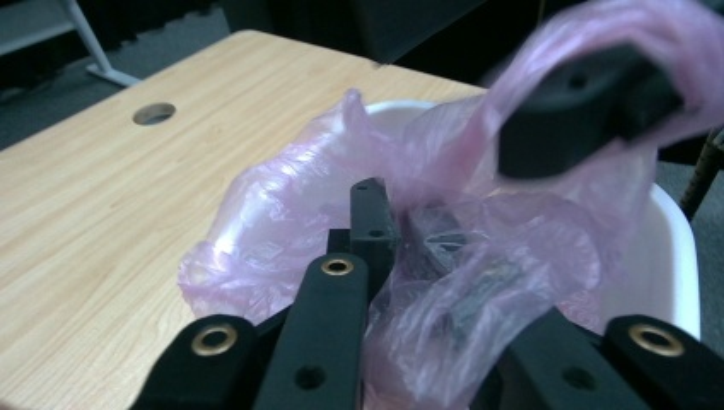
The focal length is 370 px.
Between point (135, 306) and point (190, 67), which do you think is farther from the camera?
point (190, 67)

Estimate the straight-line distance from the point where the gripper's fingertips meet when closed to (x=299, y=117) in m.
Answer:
0.350

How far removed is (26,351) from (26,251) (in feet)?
0.321

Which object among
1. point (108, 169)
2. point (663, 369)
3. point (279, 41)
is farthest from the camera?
point (279, 41)

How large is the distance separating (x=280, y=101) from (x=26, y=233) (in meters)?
0.282

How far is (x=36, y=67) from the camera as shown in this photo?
1.761 metres

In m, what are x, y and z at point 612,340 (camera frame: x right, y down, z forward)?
(0.039, 0.021, 0.057)

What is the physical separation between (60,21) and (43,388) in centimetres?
201.2

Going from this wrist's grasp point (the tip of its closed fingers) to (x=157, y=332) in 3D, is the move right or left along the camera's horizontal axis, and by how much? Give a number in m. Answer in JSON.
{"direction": "left", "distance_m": 0.151}

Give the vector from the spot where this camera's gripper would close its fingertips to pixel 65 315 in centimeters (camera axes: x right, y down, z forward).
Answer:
(-22.3, 7.3, 15.2)

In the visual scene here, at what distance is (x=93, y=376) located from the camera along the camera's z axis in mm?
235

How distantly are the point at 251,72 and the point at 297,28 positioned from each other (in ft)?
2.035

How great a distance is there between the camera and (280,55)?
55.0 centimetres

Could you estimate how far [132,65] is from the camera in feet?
6.132

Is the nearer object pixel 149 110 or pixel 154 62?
pixel 149 110

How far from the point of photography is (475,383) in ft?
0.199

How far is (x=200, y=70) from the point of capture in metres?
0.520

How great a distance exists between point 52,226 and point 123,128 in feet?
0.485

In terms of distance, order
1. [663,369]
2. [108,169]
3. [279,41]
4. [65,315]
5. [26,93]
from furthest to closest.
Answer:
1. [26,93]
2. [279,41]
3. [108,169]
4. [65,315]
5. [663,369]

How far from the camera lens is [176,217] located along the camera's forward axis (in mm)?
327

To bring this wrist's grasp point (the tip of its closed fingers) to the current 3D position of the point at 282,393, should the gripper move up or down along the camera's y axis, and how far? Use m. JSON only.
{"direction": "down", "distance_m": 0.018}

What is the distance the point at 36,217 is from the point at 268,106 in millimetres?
253

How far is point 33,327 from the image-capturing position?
259mm

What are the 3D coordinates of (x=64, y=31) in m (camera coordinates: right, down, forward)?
(-1.316, -0.767, 1.630)

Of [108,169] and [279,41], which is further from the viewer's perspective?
[279,41]

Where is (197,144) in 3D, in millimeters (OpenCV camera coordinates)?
(-178, -65, 402)

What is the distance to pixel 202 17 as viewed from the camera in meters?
2.294
